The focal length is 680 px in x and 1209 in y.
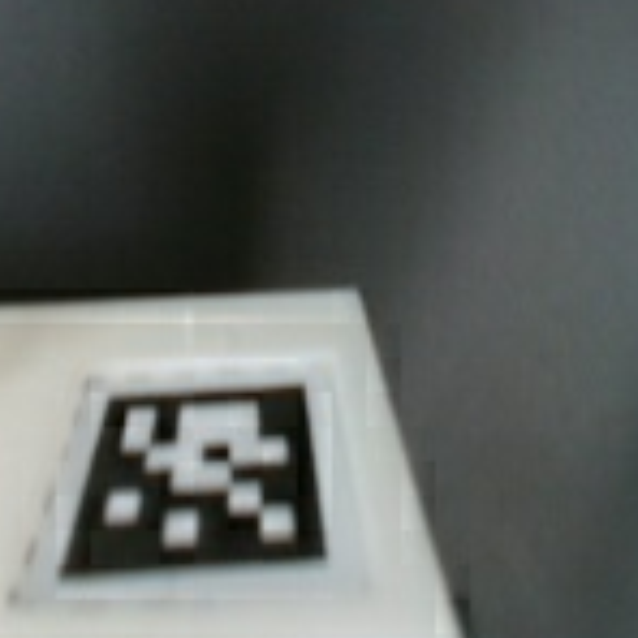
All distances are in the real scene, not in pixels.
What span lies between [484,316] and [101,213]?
2.58 inches

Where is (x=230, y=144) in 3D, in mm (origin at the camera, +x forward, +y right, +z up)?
(107, -14, 16)

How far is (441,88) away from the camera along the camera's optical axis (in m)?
0.11

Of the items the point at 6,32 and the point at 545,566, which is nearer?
the point at 6,32

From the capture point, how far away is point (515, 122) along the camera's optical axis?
0.12 meters

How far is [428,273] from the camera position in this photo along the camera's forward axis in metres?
0.12

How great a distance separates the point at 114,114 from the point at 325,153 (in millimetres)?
34

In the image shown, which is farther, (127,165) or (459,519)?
(459,519)

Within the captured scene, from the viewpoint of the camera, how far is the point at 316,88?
0.11 meters

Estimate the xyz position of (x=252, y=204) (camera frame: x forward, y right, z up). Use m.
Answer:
(0.110, -0.011, 0.010)

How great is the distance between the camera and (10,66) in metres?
0.10

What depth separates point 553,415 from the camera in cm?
12.7

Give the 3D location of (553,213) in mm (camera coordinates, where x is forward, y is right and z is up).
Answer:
(119, 40, 10)

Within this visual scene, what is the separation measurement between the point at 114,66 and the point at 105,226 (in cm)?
1.4

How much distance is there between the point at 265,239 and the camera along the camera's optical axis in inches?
4.37

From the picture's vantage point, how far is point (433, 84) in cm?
11.1

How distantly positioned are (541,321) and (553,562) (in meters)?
0.03

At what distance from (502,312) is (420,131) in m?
0.02

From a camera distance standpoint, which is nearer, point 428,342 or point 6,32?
point 6,32

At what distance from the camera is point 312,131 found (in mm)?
109
